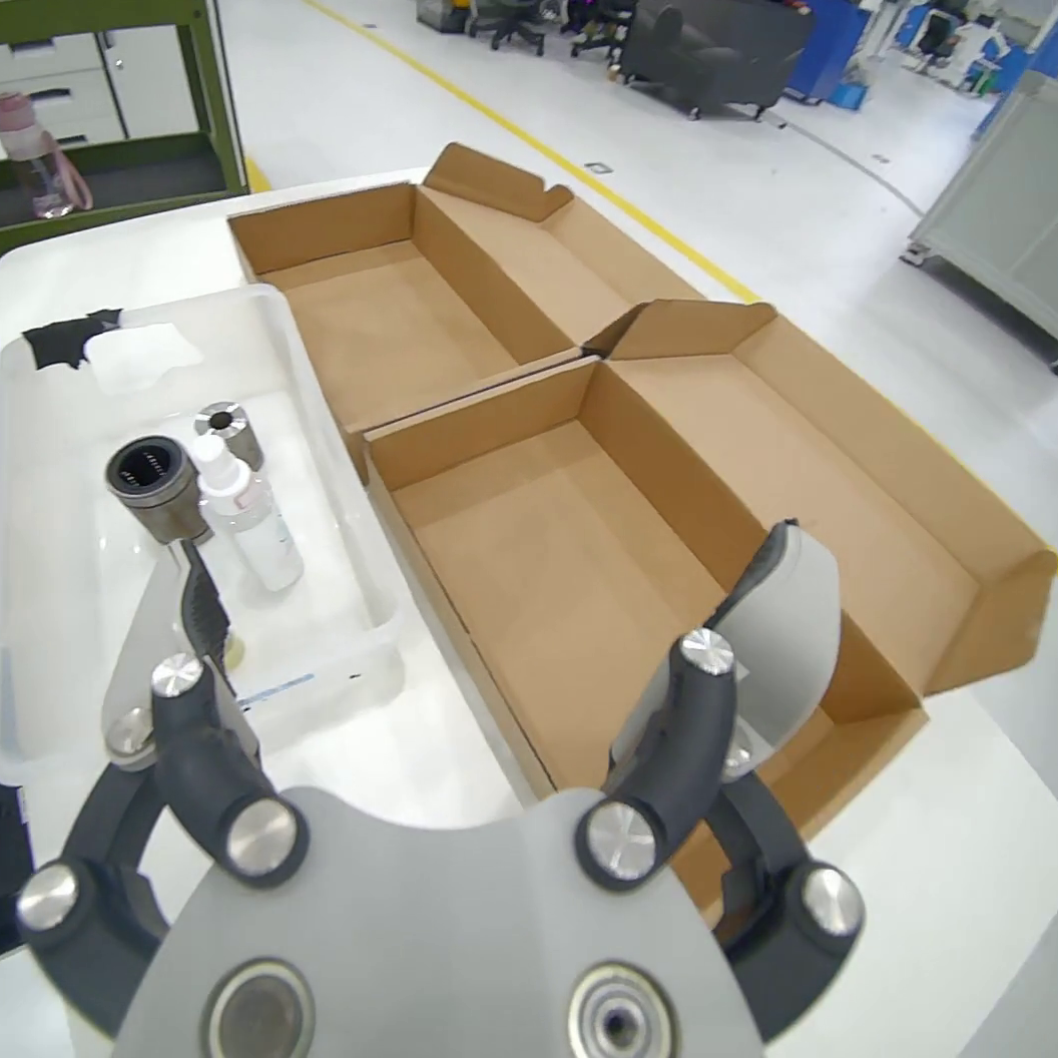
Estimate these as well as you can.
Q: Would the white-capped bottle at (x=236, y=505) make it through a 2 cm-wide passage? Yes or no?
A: No
